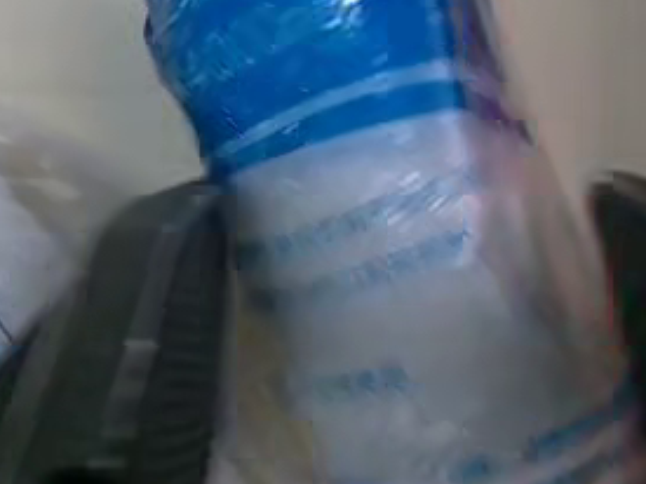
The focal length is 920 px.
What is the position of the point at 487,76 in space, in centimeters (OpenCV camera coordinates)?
(1.7, -1.7, 9.5)

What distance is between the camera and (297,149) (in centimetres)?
9.3

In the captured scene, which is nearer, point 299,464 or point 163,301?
point 163,301

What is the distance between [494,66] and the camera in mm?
97

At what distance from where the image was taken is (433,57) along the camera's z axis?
9.1 cm

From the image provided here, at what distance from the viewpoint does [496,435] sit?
92mm

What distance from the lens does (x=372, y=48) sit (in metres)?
0.090

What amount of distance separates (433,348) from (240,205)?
0.084 ft

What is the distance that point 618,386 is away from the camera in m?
0.096

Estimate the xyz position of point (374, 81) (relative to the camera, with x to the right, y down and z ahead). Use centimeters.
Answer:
(0.5, -1.6, 9.0)

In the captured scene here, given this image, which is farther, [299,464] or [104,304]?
[299,464]

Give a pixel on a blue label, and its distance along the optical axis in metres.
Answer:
(313, 62), 0.091 metres

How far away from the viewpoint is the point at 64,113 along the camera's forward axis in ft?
0.335

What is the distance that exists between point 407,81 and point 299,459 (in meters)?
0.048

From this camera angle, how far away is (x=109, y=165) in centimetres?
10.2

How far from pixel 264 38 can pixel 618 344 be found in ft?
0.162
